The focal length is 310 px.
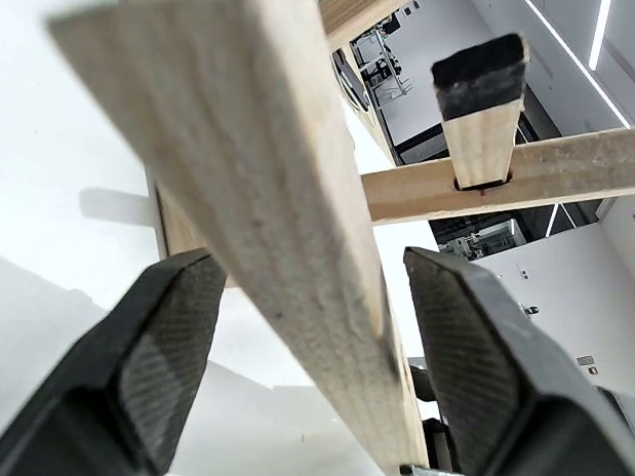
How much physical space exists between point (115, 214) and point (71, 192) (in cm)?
1.5

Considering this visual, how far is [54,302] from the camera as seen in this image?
9.3cm

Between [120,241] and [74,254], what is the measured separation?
1.7 centimetres

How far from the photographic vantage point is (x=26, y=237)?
0.093 meters

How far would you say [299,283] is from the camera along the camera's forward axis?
5.8 cm

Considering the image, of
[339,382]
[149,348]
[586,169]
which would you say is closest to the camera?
[149,348]

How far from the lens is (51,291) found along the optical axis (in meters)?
0.093

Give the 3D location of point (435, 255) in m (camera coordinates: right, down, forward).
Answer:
(0.031, 0.005, 0.081)

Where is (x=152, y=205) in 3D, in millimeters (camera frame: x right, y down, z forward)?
(-72, -14, 136)

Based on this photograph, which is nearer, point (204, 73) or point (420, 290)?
point (204, 73)

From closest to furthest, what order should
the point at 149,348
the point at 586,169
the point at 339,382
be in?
the point at 149,348
the point at 339,382
the point at 586,169

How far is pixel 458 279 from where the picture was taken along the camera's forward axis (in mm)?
67

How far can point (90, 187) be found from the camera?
0.381 ft

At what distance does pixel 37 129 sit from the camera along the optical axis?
0.107 metres

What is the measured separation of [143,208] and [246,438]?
4.22 inches

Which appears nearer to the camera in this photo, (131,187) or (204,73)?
(204,73)

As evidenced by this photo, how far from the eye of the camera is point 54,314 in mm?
92

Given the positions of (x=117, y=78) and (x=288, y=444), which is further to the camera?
(x=288, y=444)

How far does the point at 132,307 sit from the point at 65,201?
0.073m

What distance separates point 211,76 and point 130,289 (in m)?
0.050

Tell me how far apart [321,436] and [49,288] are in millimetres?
151

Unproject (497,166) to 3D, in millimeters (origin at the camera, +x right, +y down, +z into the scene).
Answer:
(70, -28, 122)

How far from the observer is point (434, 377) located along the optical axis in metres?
0.078
